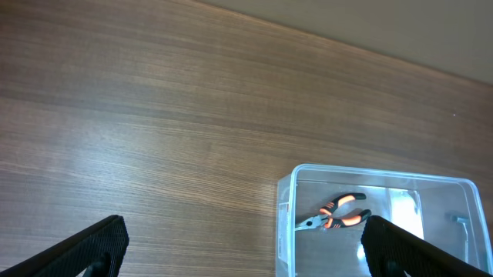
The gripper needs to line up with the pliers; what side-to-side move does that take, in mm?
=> right by 125 mm
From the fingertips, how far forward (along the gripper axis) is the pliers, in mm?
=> about 245 mm
